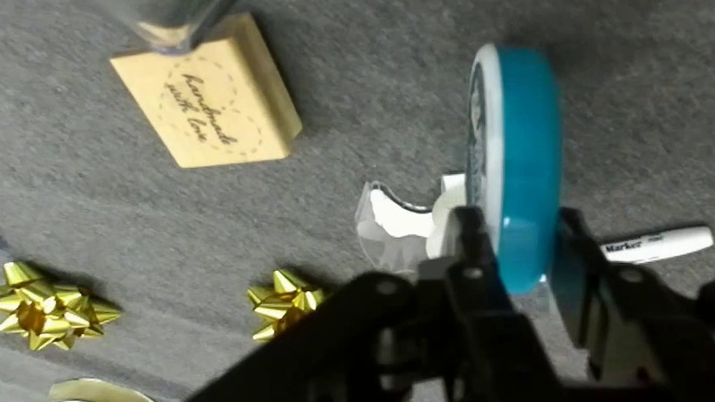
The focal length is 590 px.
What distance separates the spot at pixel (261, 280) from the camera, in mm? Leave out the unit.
343

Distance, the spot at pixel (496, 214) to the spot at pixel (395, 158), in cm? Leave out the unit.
10.2

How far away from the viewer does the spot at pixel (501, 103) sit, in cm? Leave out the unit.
15.9

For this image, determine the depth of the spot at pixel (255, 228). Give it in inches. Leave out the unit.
12.2

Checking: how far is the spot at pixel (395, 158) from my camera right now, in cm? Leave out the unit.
25.4

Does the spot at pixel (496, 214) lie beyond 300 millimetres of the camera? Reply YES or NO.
NO.

